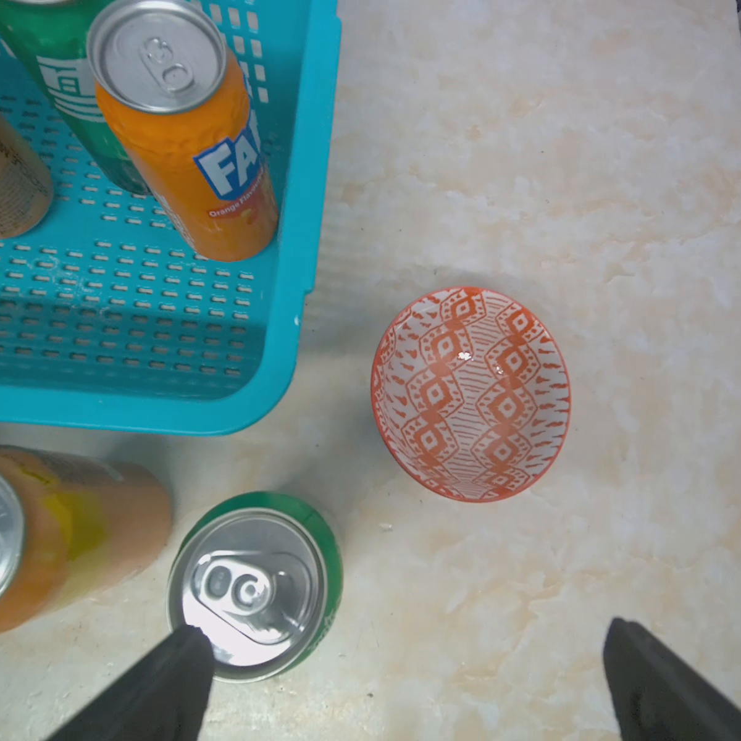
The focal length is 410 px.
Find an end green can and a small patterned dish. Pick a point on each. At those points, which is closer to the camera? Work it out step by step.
End green can: at (255, 580), depth ~ 14.8 cm
Small patterned dish: at (470, 392), depth ~ 27.8 cm
Comparison: 14.8 < 27.8
Answer: end green can
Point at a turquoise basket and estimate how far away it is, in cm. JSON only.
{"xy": [79, 325], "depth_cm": 25.8}
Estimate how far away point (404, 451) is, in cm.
23.6
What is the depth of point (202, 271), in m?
0.277
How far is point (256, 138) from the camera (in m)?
0.205
